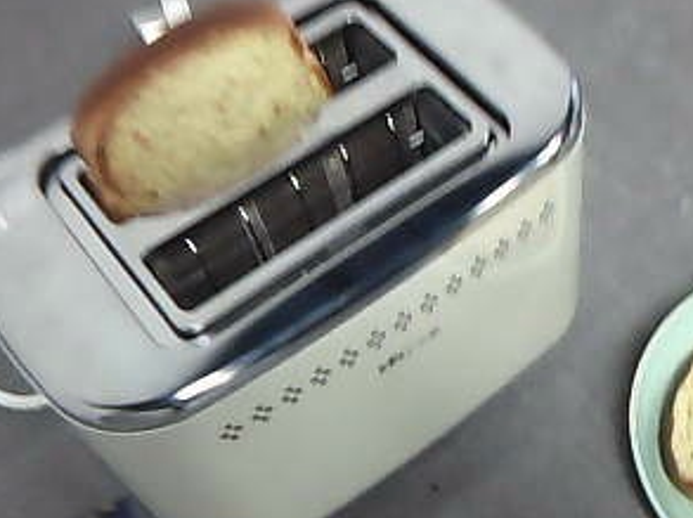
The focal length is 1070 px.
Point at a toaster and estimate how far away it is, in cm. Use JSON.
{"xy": [256, 348], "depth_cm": 39.0}
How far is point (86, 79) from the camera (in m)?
0.71
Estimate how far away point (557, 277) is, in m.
0.51
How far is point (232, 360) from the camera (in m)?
0.39
